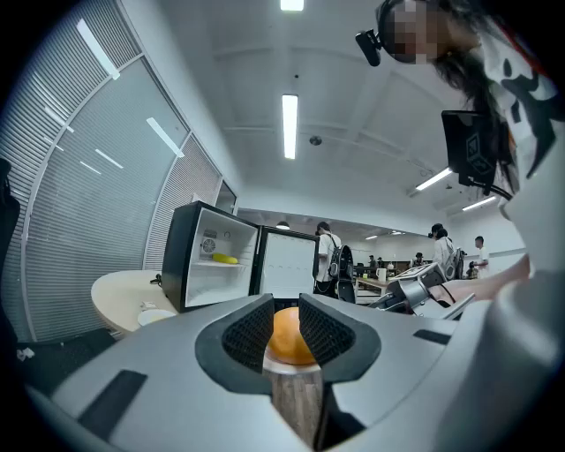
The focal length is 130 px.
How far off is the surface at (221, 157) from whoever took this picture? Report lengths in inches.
It's roughly 90in from the lens.
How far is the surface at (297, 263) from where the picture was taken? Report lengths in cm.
I'd say 83cm.
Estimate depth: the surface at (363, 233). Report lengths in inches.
That's 171in.
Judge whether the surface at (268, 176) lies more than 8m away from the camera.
no
